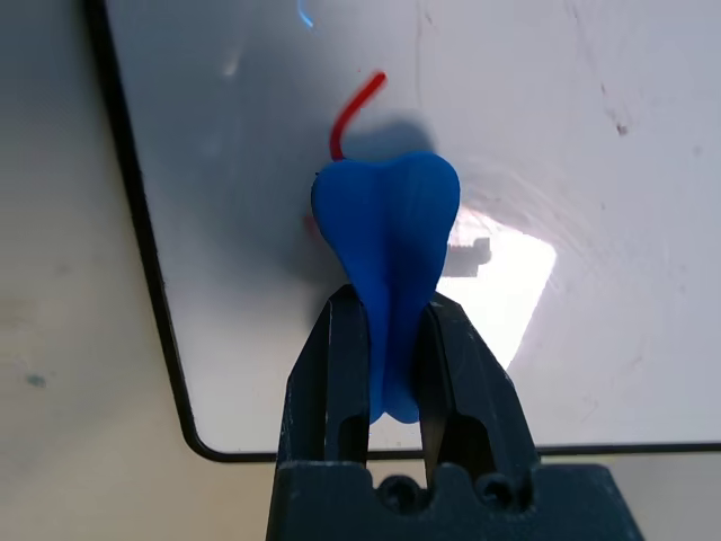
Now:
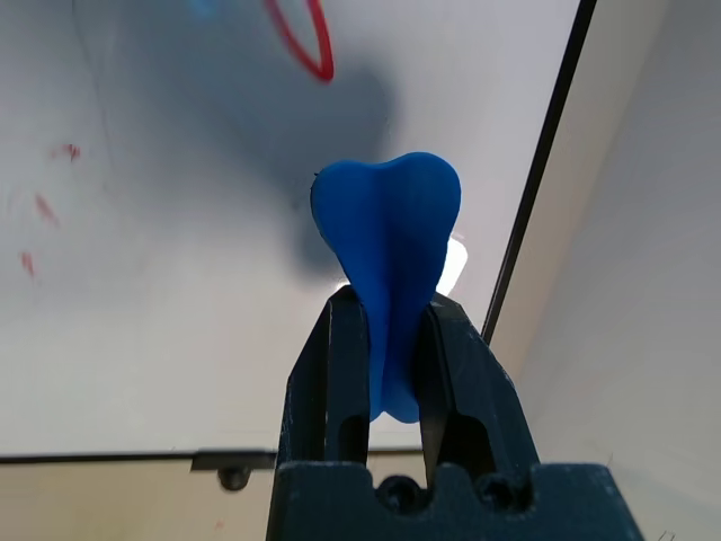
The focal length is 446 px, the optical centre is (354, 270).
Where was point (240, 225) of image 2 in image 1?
[499, 200]
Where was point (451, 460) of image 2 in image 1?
on the gripper
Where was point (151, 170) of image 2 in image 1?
[403, 139]
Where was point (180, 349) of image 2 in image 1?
hidden
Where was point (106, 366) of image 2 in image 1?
hidden
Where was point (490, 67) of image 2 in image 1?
out of view
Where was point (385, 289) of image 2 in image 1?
moved
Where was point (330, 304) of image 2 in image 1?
on the gripper
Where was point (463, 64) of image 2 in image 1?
out of view
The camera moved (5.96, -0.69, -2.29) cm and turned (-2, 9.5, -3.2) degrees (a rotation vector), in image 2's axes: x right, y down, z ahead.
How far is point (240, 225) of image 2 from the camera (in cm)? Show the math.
Match in image 1: (499, 200)
Lens distortion: small
Without the rotation = (499, 200) rotated by (2, -9.5, 3.2) degrees = (425, 193)
Shift in x = 425 - 240 = 185 px
Pixels from centre = 425 - 354 = 71 px
Depth = (focal length * move right - pixels from centre * move ahead) / shift = (446 * 5.96 - 71 * (-2.29)) / 185 = (2658.16 - (-162.59)) / 185 = 2820.75 / 185 = 15.2 cm
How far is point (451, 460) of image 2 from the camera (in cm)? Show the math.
Match in image 1: it moves with the camera, so can't triangulate
Depth: about 8.6 cm
